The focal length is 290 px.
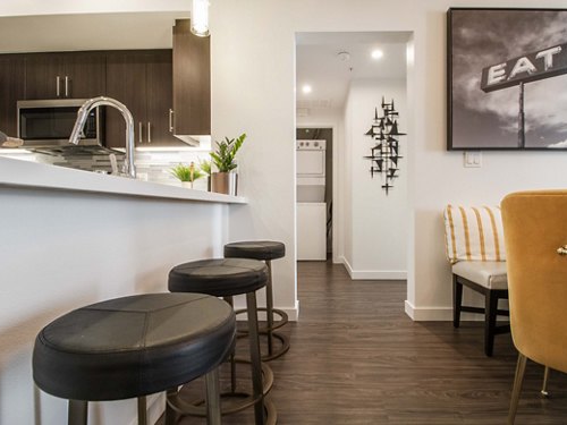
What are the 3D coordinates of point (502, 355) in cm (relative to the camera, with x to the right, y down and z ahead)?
(126, 82, 158)

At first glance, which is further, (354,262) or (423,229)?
(354,262)

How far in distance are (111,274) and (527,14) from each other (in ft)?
9.80

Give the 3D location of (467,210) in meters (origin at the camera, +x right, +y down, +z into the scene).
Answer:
(1.30, -0.02, 1.97)

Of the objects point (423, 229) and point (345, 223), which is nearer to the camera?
point (423, 229)

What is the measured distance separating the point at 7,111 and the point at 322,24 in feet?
10.3

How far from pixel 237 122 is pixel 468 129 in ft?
5.60

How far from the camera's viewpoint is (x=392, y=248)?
11.2 ft

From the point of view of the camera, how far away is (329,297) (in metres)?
2.74

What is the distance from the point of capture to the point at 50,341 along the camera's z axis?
0.47 m

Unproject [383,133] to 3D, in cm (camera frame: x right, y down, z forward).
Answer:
(122, -95, 344)

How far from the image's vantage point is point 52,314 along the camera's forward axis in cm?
76

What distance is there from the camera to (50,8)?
238cm

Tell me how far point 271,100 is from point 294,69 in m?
0.29

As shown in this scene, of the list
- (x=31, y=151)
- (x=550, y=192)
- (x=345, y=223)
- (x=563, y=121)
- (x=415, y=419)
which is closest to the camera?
(x=550, y=192)

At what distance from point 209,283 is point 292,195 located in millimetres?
1390

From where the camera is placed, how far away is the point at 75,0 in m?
2.35

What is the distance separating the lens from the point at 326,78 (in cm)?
350

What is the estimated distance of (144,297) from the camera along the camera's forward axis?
0.70 meters

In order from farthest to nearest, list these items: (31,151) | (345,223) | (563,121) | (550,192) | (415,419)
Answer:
(345,223) > (31,151) > (563,121) > (415,419) > (550,192)

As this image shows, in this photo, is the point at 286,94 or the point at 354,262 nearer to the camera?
the point at 286,94

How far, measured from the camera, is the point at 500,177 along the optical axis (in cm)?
206

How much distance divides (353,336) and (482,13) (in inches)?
96.2
